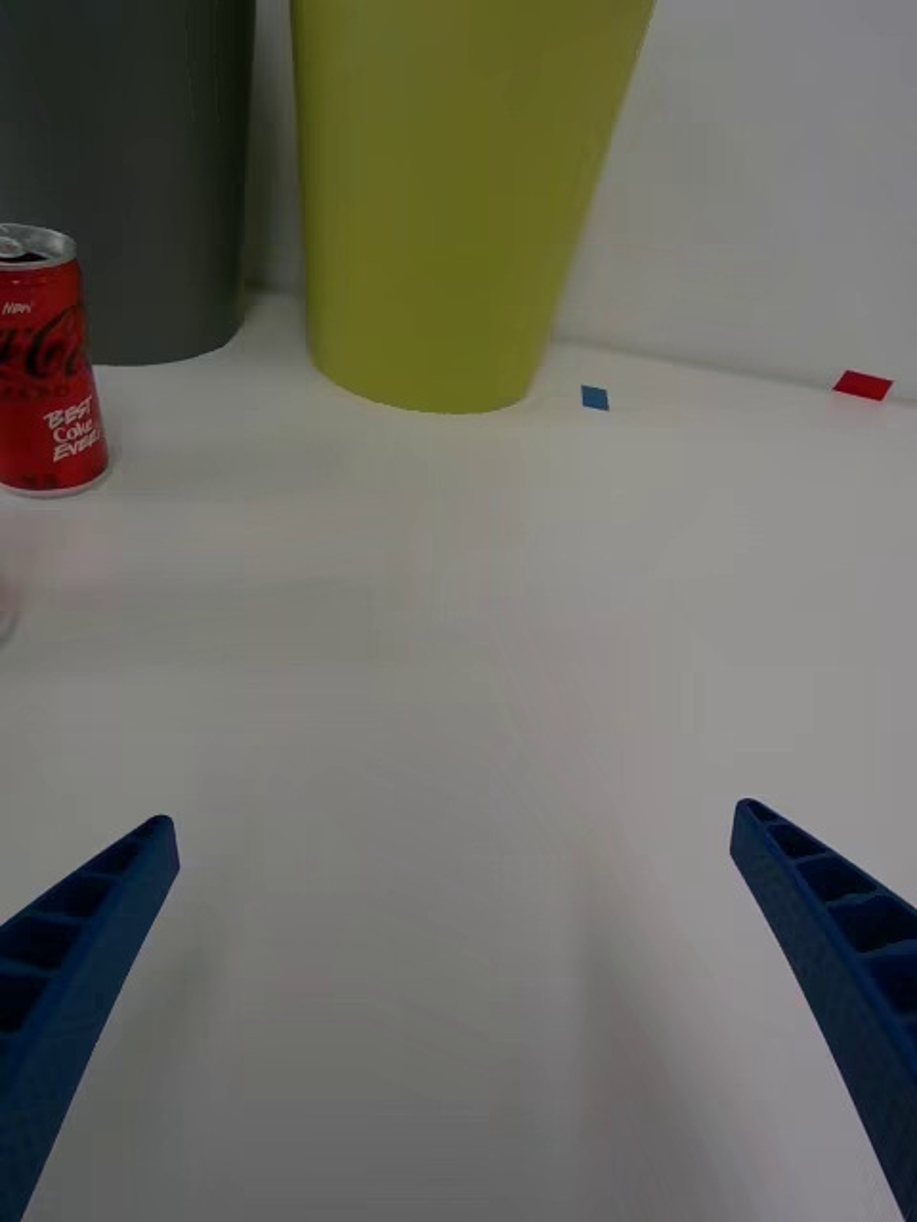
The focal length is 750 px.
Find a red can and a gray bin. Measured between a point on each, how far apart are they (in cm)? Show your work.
Red can: at (46, 361), depth ~ 30.8 cm
Gray bin: at (123, 172), depth ~ 38.3 cm
Gap across the image ~ 12.3 cm
Depth gap = 38.3 - 30.8 = 7.5 cm
Straight-line distance = sqrt(gap across the image**2 + depth gap**2) = sqrt(12.3**2 + 7.5**2) = 14.4 cm
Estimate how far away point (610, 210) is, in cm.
55.3
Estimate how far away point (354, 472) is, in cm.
40.6
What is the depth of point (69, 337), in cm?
31.0
